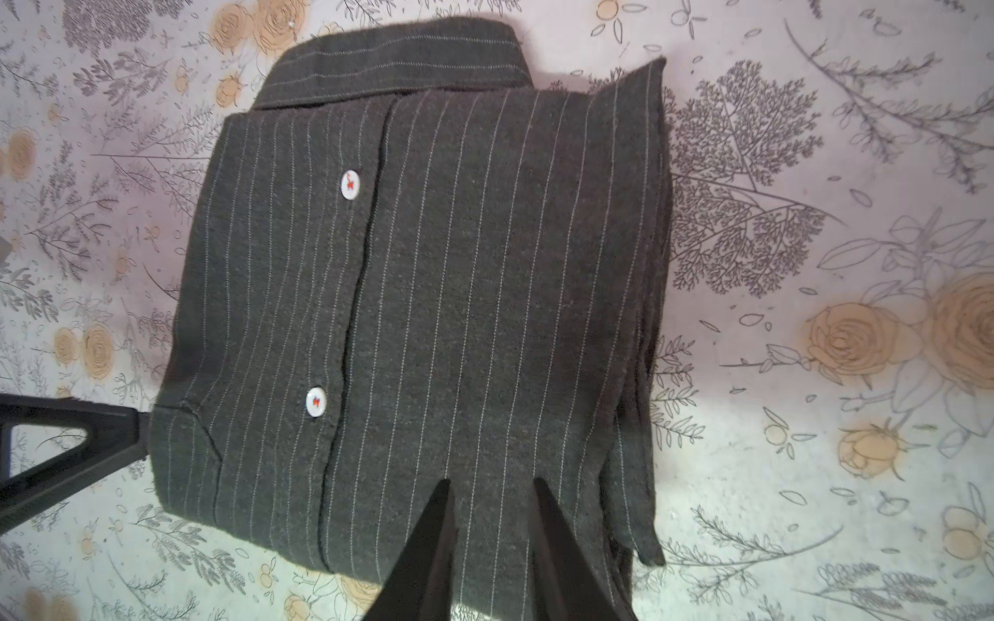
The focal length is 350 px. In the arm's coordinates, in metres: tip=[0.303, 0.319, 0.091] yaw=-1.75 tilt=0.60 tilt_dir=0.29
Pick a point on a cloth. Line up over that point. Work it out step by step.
Cloth: at (461, 298)
Spot straight below the gripper: (521, 446)
Offset right in the picture ≈ -0.024 m
Offset up in the picture ≈ 0.055 m
Picture right, in the arm's axes = (cos(yaw), sin(yaw)) = (cos(-1.75), sin(-1.75)) = (-0.178, -0.984)
Picture up, in the arm's axes = (-sin(yaw), cos(yaw)) = (0.984, -0.178)
Move = offset right × picture right + offset up × picture up = -0.024 × (-0.178, -0.984) + 0.055 × (0.984, -0.178) = (0.058, 0.014) m
New position = tip + move = (0.303, 0.319) + (0.058, 0.014) = (0.361, 0.333) m
Distance to move = √(0.058² + 0.014²) = 0.060 m
Lined up before the move (within 0.02 m)? 0.060 ≥ 0.02, so no
